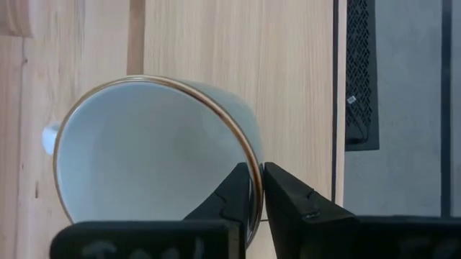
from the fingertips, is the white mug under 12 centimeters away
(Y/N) Y
